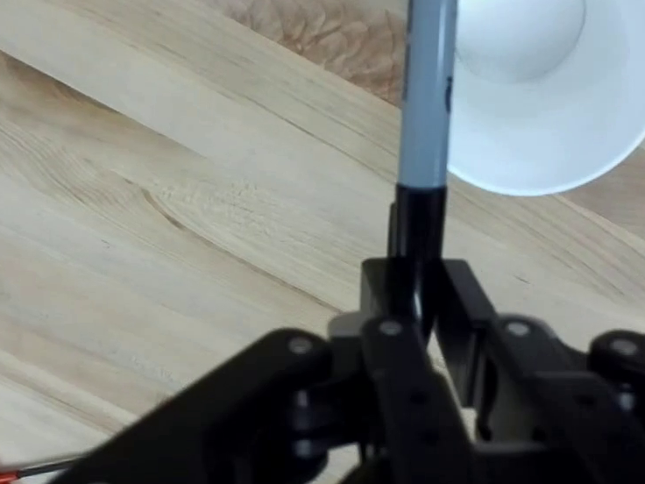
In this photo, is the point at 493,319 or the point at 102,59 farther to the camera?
the point at 102,59

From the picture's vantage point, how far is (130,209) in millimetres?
428

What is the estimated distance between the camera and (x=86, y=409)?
1.799ft

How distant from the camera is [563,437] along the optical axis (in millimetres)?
92

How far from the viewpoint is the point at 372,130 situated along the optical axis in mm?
365

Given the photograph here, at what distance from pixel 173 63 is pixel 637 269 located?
294 millimetres

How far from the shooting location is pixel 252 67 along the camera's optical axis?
0.360m

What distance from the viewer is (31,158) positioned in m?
0.421

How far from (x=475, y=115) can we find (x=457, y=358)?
0.171 metres

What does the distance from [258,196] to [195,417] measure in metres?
0.311

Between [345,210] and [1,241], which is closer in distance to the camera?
[345,210]

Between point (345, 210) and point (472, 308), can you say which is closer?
point (472, 308)

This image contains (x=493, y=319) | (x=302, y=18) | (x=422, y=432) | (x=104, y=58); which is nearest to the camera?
(x=422, y=432)

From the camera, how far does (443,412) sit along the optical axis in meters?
0.095

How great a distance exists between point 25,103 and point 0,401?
0.299m

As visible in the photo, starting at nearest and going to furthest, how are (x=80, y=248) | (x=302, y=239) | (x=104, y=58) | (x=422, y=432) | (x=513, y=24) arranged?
(x=422, y=432)
(x=513, y=24)
(x=104, y=58)
(x=302, y=239)
(x=80, y=248)

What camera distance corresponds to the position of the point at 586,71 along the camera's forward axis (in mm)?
289

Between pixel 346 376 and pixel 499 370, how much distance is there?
2.9 cm

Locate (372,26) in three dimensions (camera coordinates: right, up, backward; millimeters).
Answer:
(26, 113, -336)

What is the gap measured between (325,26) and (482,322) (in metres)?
0.245

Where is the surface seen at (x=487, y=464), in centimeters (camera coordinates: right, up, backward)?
(2.3, -3.2, -9.2)

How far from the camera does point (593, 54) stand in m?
0.287

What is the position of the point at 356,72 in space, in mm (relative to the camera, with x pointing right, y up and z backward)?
(18, 93, -350)
